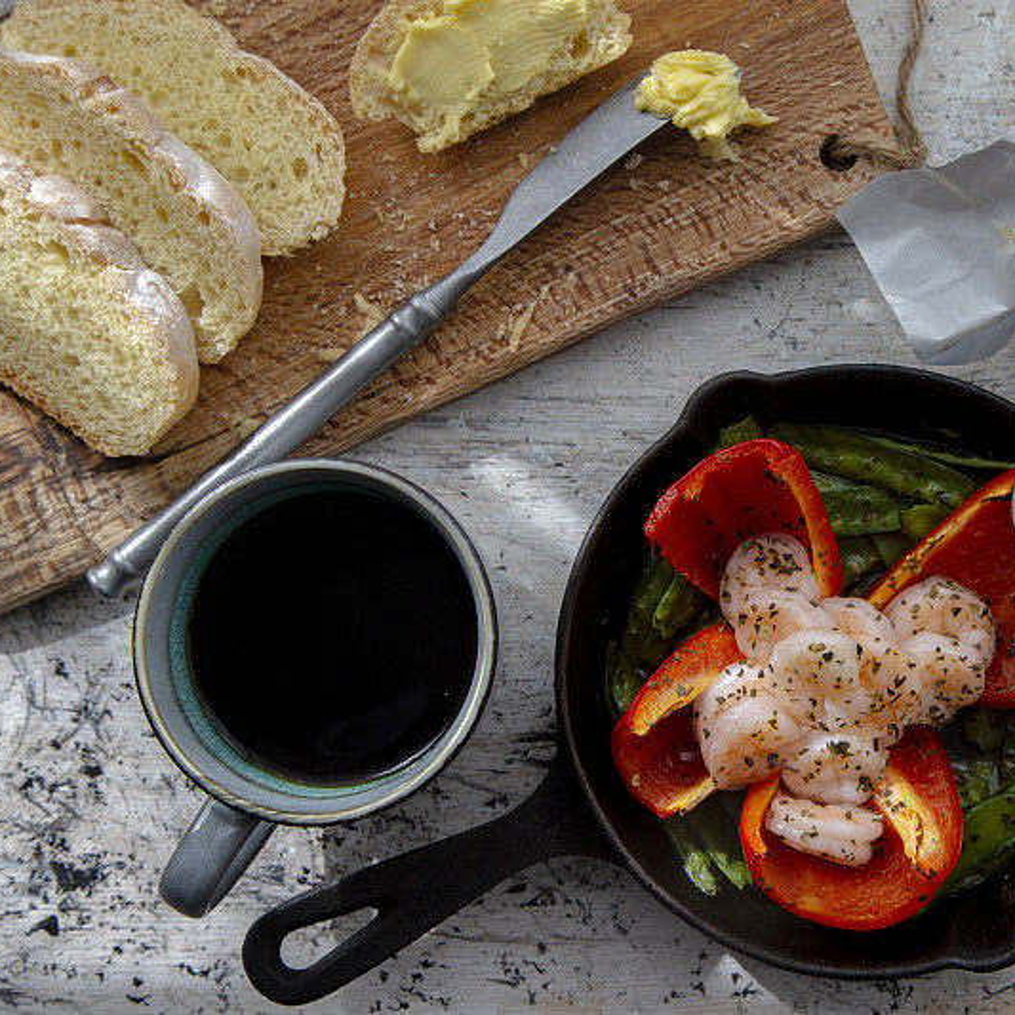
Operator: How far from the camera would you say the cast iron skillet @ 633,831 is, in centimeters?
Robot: 43.0 centimeters, roughly.
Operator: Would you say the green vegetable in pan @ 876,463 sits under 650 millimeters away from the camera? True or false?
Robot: True
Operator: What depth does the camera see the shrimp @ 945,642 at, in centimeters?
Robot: Around 41.6 centimeters.
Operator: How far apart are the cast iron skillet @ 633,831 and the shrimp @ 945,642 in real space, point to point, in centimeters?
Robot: approx 9.9 centimeters
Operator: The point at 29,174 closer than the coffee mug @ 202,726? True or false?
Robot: False
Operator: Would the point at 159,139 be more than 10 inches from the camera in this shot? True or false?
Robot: True
